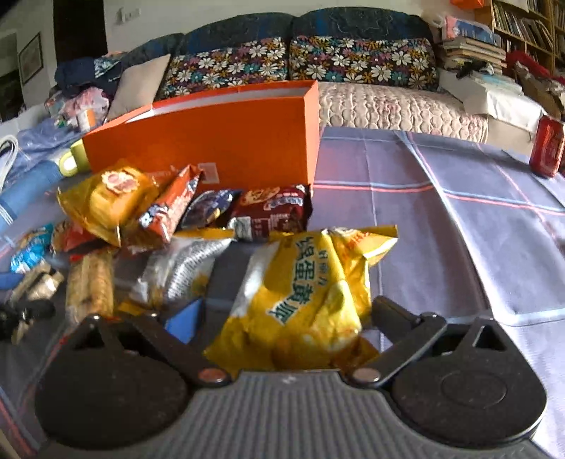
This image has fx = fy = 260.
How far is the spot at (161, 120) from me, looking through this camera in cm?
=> About 21 centimetres
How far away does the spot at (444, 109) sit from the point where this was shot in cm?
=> About 68 centimetres
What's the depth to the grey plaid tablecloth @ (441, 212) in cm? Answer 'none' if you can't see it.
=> About 22 centimetres
